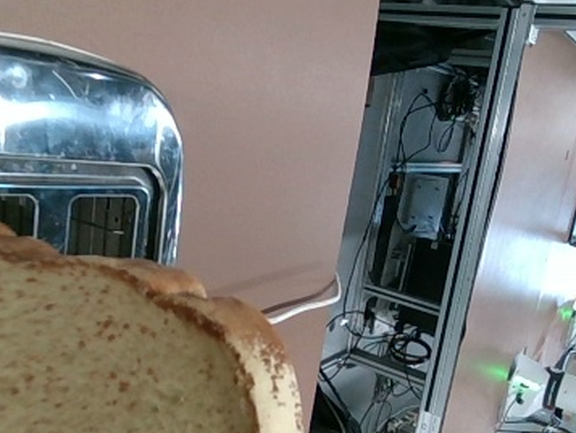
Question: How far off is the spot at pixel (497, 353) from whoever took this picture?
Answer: 171.5 centimetres

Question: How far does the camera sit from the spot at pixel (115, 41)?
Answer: 47.1 centimetres

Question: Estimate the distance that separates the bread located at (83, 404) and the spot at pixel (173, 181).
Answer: 13.9 centimetres

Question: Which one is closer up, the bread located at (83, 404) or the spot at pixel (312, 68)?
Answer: the bread located at (83, 404)

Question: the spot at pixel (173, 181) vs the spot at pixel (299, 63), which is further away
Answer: the spot at pixel (299, 63)

